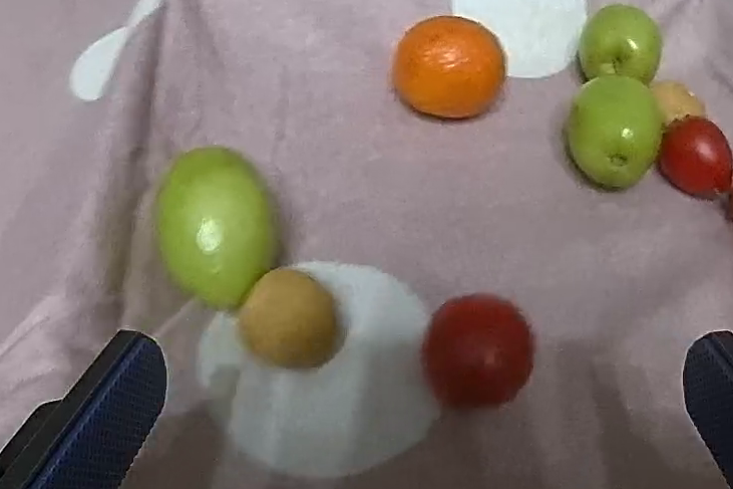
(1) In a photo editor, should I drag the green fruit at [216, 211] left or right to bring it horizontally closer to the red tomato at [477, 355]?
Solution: Right.
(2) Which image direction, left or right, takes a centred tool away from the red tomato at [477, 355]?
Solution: Left.
